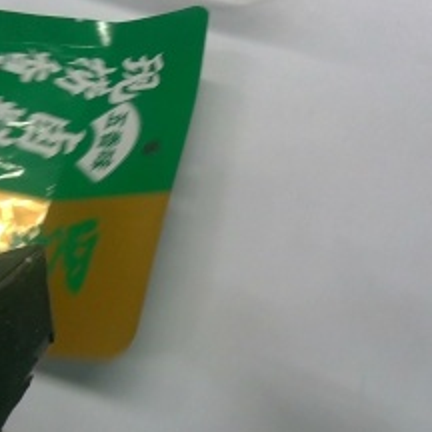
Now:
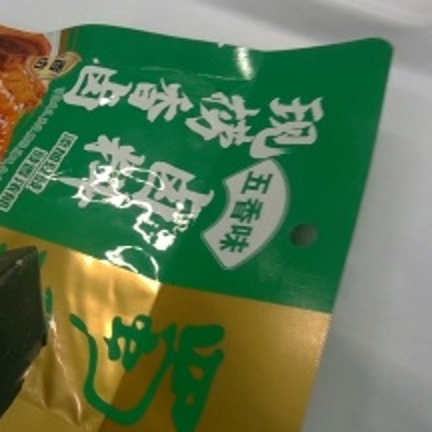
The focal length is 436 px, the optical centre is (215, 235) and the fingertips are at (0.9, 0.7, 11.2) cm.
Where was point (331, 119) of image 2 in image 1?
[168, 67]
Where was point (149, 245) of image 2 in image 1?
[35, 175]
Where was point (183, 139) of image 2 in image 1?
[54, 94]
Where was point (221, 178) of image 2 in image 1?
[89, 121]
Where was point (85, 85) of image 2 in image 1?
out of view
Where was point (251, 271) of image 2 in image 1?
[114, 178]
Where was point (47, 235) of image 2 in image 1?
out of view
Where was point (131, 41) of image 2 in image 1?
out of view
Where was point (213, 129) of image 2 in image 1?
[78, 85]
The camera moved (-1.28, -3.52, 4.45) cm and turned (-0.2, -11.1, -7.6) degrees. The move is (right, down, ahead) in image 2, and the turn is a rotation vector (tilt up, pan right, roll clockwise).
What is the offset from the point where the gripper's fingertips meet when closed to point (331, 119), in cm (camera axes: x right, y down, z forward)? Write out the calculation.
In image 1: (168, 67)
Lens distortion: small
With the camera's turn undone = (168, 67) rotated by (0.2, 11.1, 7.6) degrees = (275, 66)
Parallax in x = 275 - 331 = -56 px
Pixels from centre = 275 - 215 = 60 px
Depth = (focal length × move right - pixels from centre × move ahead) / parallax = (436 × (-1.28) - 60 × 4.45) / (-56) = (-558.08 - 267) / (-56) = -825.08 / (-56) = 14.7 cm
Right of the camera = (x - centre x) × depth / focal length = (331 - 215) × 14.7 / 436 = 3.9 cm
Down from the camera = (y - centre y) × depth / focal length = (119 - 235) × 14.7 / 436 = -3.9 cm
Offset = (right, down, depth) - fingertips = (3.9, -3.9, 14.7) - (0.9, 0.7, 11.2) = (3.0, -4.6, 3.5) cm
Would the fingertips close on that exact spot? no
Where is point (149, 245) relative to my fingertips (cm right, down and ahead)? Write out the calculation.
In image 1: (35, 175)
Lens distortion: small
With the camera's turn undone = (35, 175) rotated by (0.2, 11.1, 7.6) degrees = (136, 160)
Parallax in y = 160 - 245 = -85 px
Pixels from centre = 160 - 235 = -75 px
Depth = (focal length × move down - pixels from centre × move ahead) / parallax = (436 × (-3.52) - (-75) × 4.45) / (-85) = (-1534.72 - (-333.75)) / (-85) = -1200.97 / (-85) = 14.1 cm
Right of the camera = (x - centre x) × depth / focal length = (149 - 215) × 14.1 / 436 = -2.1 cm
Down from the camera = (y - centre y) × depth / focal length = (245 - 235) × 14.1 / 436 = 0.3 cm
Offset = (right, down, depth) - fingertips = (-2.1, 0.3, 14.1) - (0.9, 0.7, 11.2) = (-3.0, -0.4, 2.9) cm
Would the fingertips close on that exact spot? no
